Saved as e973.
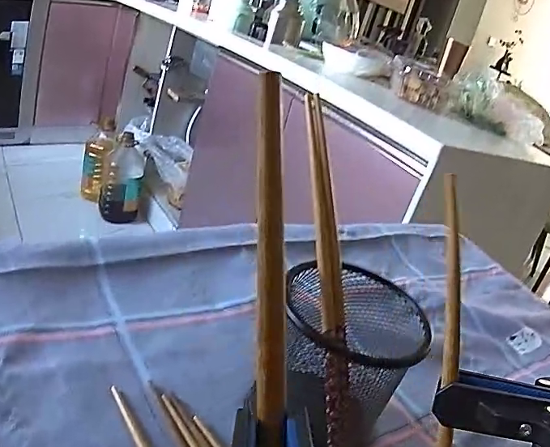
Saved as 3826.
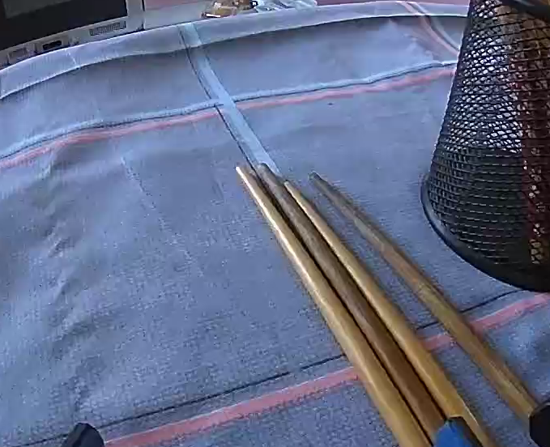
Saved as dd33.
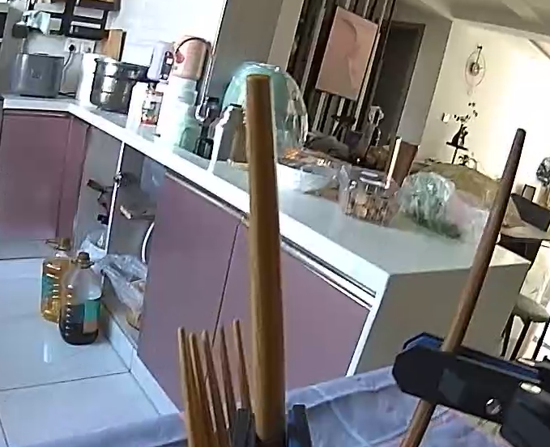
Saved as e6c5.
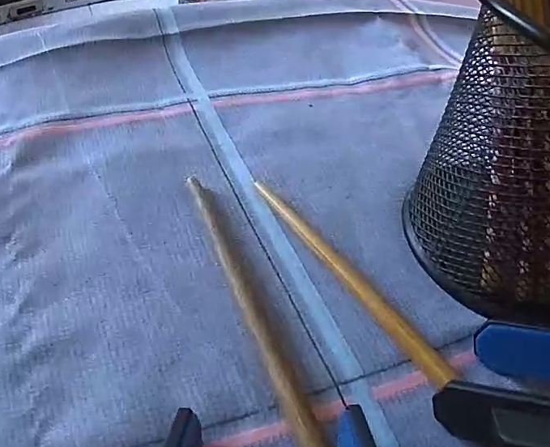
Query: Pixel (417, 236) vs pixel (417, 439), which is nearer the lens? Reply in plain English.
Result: Measured from the camera, the closer of pixel (417, 236) and pixel (417, 439) is pixel (417, 439).
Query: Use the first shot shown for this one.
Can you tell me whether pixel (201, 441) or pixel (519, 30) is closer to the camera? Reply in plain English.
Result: Between pixel (201, 441) and pixel (519, 30), the one that comes first in depth is pixel (201, 441).
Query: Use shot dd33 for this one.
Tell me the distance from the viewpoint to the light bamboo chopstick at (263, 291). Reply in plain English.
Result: The light bamboo chopstick at (263, 291) is at a depth of 0.10 metres.
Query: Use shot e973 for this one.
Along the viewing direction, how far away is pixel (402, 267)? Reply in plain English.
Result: Looking through the camera, pixel (402, 267) is about 0.51 metres away.
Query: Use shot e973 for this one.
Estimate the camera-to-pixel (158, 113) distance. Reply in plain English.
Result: The distance from the camera to pixel (158, 113) is 1.80 metres.
